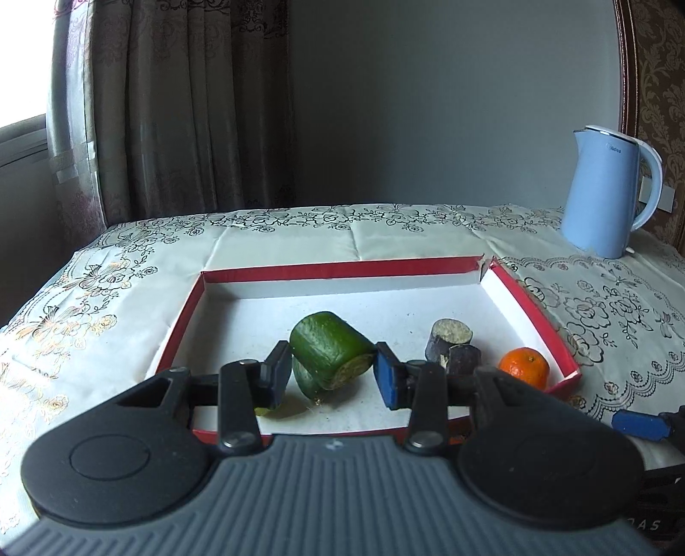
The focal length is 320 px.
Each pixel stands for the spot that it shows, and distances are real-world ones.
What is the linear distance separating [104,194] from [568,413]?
73.8 centimetres

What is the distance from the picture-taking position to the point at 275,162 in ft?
3.839

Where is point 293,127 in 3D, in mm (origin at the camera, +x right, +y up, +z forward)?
(-159, 568, 1168)

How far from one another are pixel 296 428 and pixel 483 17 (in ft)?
4.101

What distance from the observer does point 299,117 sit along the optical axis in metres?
1.146

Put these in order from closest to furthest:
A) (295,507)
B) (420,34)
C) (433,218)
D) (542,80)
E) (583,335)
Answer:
(295,507)
(583,335)
(433,218)
(542,80)
(420,34)

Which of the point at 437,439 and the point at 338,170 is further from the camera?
the point at 338,170

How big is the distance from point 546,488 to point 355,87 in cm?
122.3

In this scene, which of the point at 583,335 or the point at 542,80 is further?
the point at 542,80

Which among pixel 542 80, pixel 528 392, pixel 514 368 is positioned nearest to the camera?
pixel 528 392

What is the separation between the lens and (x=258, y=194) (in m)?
1.132

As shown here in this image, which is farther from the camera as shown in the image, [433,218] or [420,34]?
[420,34]

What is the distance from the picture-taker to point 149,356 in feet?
0.805

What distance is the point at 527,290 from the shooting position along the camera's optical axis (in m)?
0.338

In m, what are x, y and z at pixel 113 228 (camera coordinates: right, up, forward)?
(-0.450, 0.088, 0.537)

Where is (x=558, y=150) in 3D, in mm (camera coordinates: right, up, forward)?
(775, 418, 844)

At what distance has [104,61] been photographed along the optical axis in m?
0.412

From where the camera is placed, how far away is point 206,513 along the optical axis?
38 millimetres

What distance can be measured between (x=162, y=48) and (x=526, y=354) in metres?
0.874

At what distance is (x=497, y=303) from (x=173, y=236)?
474mm

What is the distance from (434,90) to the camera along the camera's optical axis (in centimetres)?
94.2

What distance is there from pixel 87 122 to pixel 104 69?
0.115 m

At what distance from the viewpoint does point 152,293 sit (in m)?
0.332
